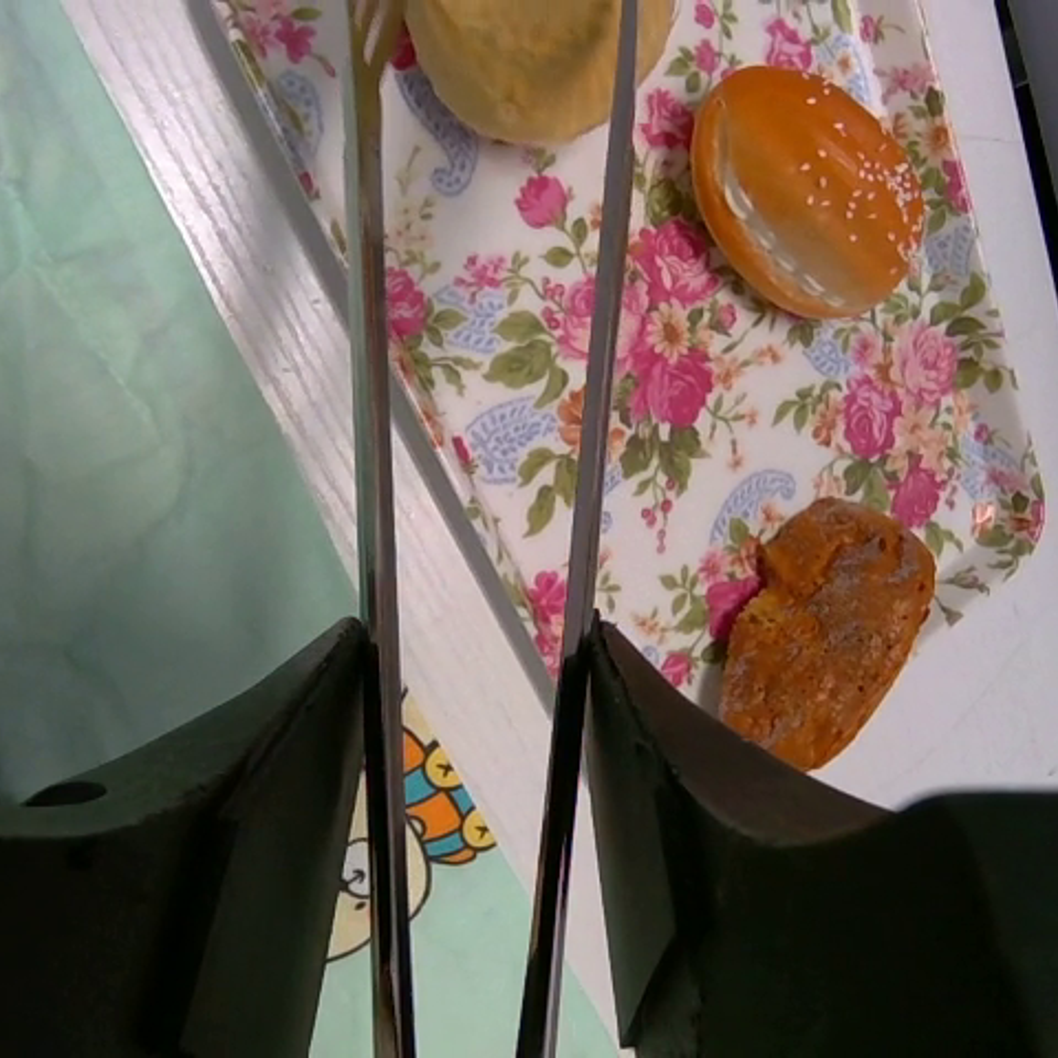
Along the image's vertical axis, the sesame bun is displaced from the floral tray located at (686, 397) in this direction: up.
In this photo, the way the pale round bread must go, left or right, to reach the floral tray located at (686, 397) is right.
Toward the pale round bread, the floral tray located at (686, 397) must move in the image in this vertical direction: up.
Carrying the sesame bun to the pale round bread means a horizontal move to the left in the frame.
